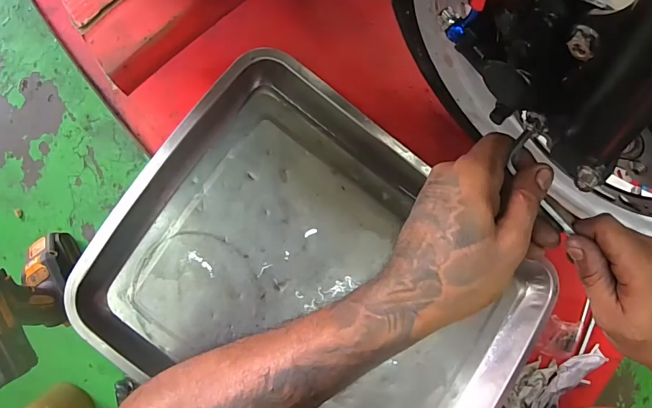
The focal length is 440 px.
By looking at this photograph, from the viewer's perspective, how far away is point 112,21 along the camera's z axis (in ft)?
0.941

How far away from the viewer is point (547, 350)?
1.655 ft

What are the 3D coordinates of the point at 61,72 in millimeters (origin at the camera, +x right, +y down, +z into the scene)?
(-426, -188, 581)

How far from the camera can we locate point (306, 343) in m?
0.234

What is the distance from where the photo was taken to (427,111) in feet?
1.636

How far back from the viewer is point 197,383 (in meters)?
0.244

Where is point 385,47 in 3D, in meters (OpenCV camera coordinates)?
(0.066, -0.182, 0.487)

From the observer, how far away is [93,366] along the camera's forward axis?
1.904 ft

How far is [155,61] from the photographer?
30.4cm

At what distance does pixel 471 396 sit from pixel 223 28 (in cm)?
50.7

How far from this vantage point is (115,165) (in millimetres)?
592

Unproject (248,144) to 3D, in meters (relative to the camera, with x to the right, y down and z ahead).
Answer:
(-0.081, -0.060, 0.454)

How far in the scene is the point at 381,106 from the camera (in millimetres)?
496
